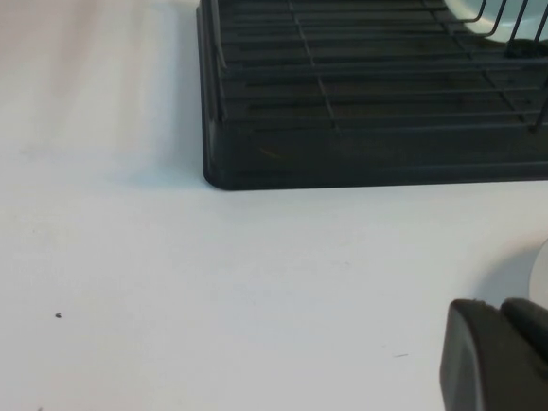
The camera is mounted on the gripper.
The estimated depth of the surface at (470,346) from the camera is 95 mm.
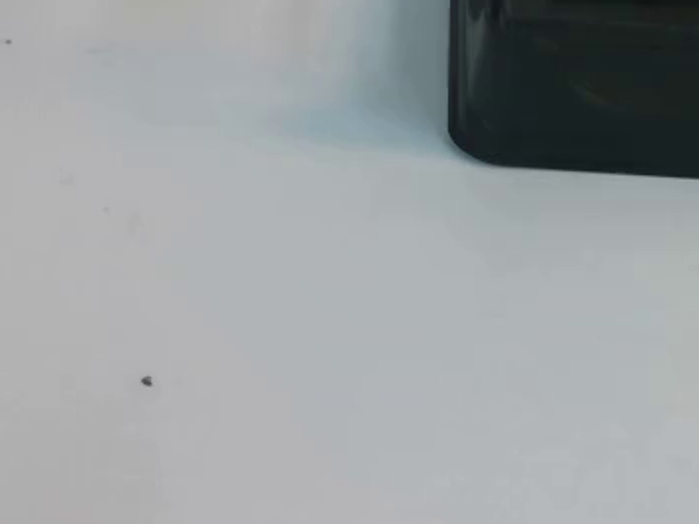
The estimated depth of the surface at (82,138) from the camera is 379 mm.
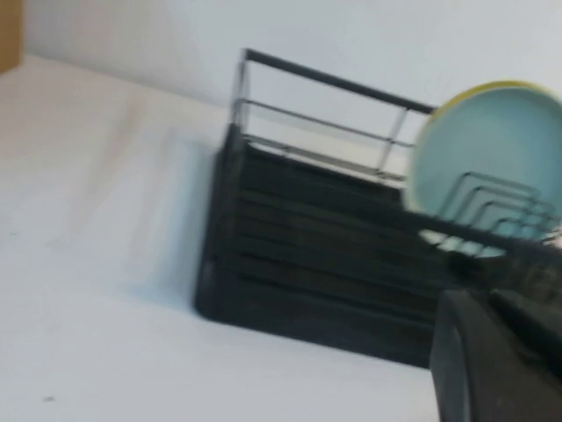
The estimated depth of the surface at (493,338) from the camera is 90 mm.
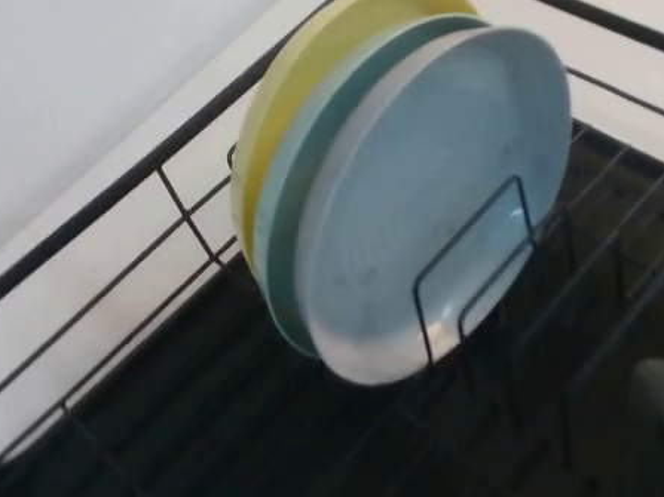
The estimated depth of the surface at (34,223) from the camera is 645 mm.
